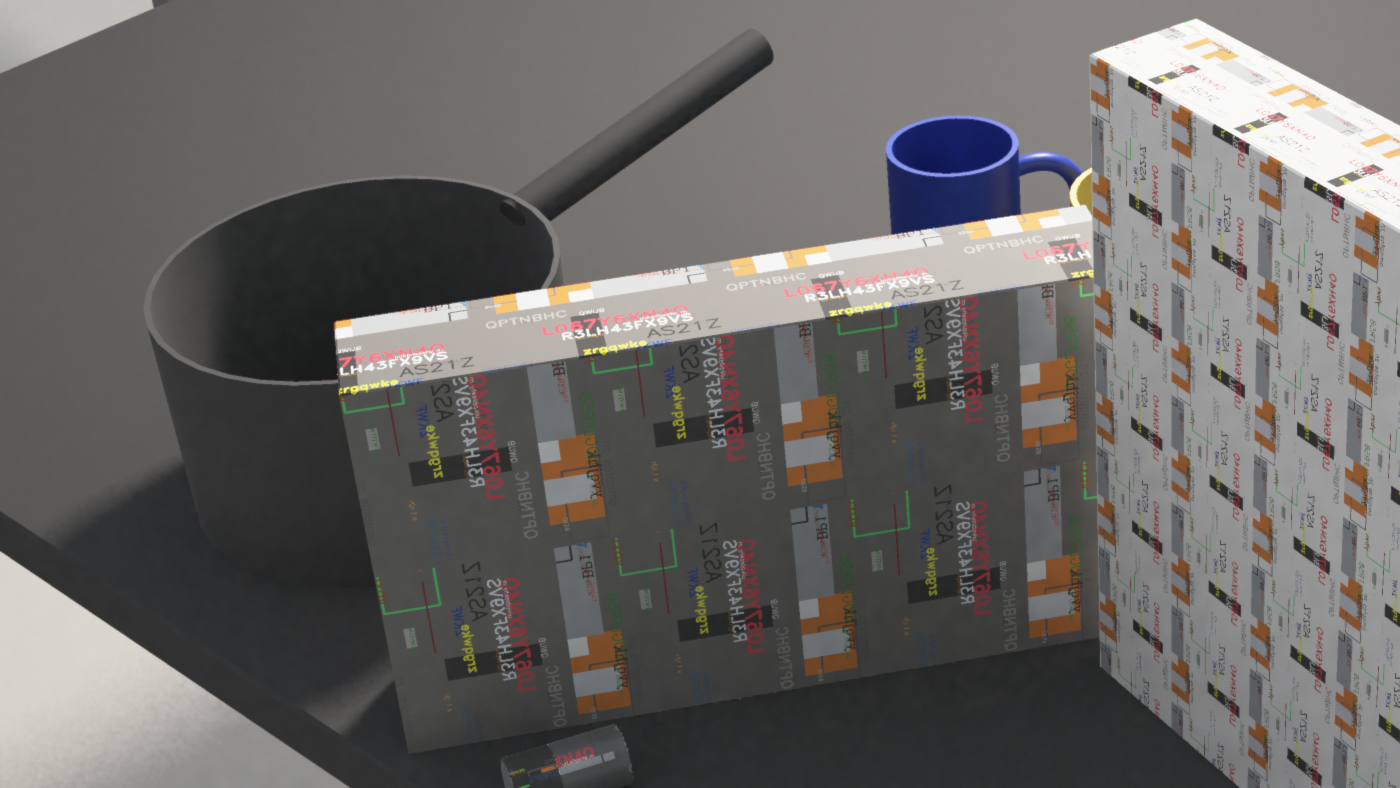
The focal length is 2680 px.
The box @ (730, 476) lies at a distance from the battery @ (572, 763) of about 0.13 m.
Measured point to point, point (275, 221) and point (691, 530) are 0.36 m apart.
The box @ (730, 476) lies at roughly 1.10 m from the camera.
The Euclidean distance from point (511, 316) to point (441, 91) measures 0.65 m.
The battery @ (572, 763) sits 1.10 m from the camera.
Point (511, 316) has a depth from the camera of 1.10 m.
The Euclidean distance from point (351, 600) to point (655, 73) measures 0.56 m.
